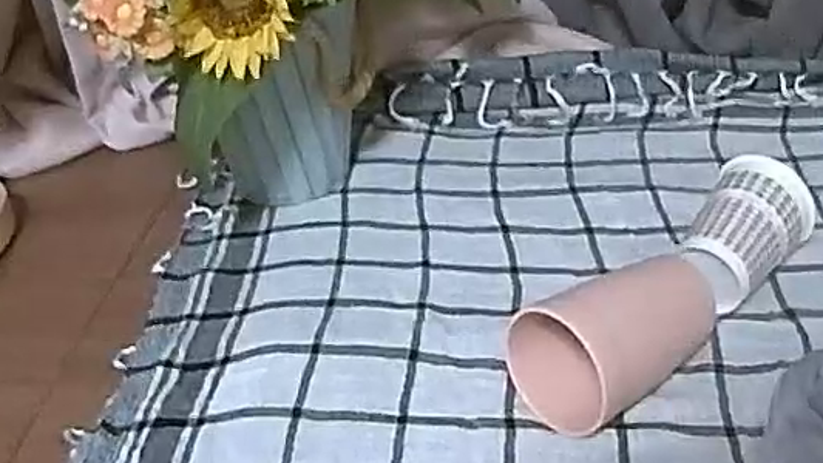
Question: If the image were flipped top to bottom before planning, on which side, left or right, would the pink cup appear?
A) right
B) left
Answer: A) right

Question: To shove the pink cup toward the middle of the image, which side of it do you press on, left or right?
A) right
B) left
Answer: A) right

